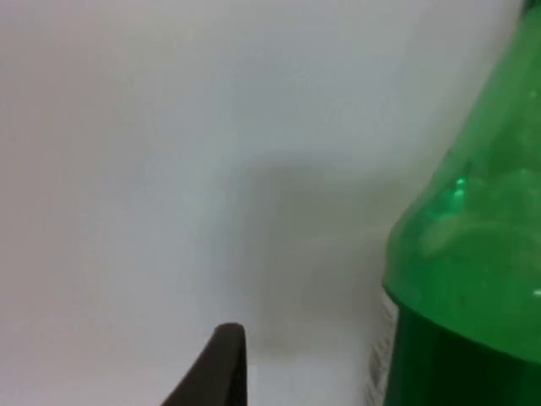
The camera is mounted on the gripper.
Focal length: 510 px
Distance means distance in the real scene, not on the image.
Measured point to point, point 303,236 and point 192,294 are 35mm apart.
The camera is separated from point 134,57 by 132mm.
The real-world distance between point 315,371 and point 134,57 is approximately 98mm.
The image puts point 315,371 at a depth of 146mm.
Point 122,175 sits 138mm from the camera.
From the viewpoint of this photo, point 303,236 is 138mm away.
